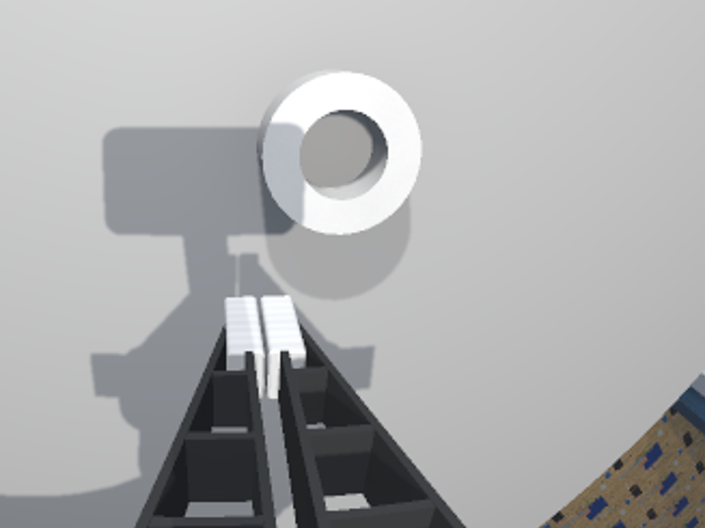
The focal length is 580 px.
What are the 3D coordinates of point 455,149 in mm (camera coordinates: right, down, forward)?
(43, -45, 229)

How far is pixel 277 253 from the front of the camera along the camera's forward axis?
22.5 cm

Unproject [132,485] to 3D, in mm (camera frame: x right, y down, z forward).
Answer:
(-99, 111, 252)

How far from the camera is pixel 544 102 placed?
9.17 inches

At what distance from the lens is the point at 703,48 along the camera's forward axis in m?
0.249

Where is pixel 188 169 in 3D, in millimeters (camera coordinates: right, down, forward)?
(-60, -35, 204)

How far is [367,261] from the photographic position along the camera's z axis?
0.777ft

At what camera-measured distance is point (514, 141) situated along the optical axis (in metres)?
0.235

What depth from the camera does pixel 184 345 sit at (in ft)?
0.756

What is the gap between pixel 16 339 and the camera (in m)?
0.211

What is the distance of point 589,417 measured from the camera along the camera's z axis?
312 millimetres

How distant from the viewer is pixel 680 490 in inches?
82.33
